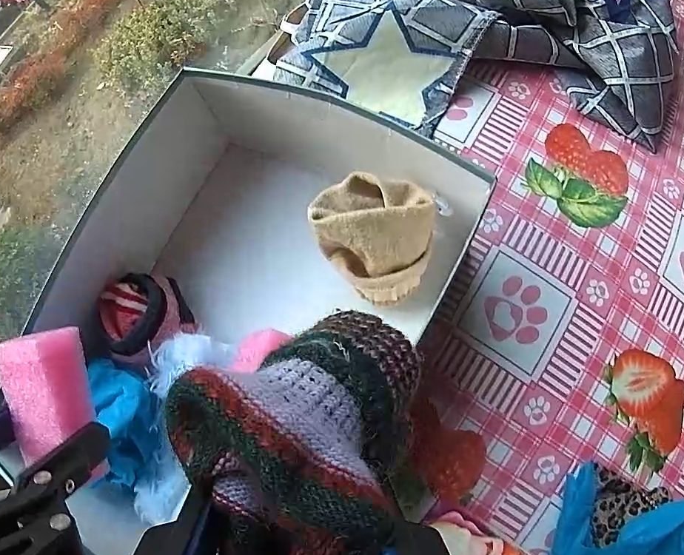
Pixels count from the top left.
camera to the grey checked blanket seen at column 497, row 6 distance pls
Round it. 12 inches
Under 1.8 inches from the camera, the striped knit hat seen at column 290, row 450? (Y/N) N
